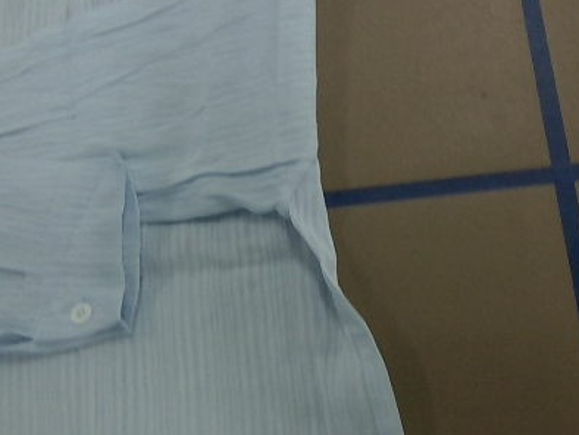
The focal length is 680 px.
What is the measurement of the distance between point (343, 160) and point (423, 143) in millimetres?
45

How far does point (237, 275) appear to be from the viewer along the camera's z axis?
366 millimetres

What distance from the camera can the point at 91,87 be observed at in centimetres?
42.1

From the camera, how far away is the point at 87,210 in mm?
391

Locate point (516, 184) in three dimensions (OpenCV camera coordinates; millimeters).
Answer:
(119, -17, 354)

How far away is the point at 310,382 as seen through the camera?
13.47 inches

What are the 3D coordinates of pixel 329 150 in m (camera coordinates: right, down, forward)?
(0.023, -0.038, 0.380)

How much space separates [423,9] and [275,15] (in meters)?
0.088

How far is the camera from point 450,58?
1.256ft

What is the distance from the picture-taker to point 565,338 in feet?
1.072

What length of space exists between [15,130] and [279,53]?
6.81 inches

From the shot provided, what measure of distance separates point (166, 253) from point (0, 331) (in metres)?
0.101

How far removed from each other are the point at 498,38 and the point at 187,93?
0.602 feet

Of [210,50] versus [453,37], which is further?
[210,50]

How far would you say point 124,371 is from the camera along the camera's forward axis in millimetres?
363

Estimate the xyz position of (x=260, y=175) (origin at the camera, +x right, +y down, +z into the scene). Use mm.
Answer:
(-16, -23, 371)

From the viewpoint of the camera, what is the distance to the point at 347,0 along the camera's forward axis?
40.7 cm

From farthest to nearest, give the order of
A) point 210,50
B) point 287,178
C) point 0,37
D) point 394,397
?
point 0,37 > point 210,50 > point 287,178 > point 394,397

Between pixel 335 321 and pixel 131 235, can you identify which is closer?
pixel 335 321

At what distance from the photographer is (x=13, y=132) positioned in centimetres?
42.4

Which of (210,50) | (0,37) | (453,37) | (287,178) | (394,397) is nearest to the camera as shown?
(394,397)

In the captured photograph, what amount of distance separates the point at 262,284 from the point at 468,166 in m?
0.127

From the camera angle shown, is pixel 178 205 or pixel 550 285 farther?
pixel 178 205
